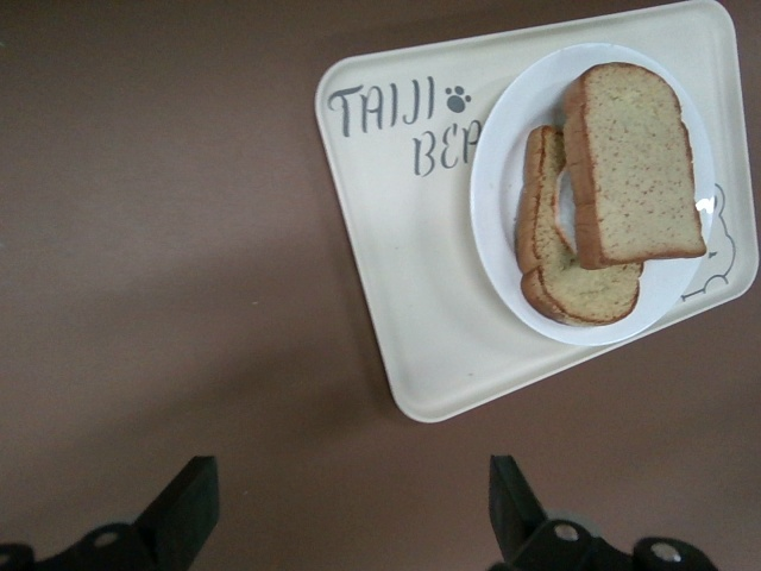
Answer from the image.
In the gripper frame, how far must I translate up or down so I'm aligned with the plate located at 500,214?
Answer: 4.1 inches up
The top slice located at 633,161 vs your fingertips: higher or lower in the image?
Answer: Higher
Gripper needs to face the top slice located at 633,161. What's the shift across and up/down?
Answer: 7.2 inches right and 5.5 inches up
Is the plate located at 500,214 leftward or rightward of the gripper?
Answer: Right
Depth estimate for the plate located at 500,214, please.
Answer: 13.9 inches
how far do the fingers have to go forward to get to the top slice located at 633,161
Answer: 6.6 inches
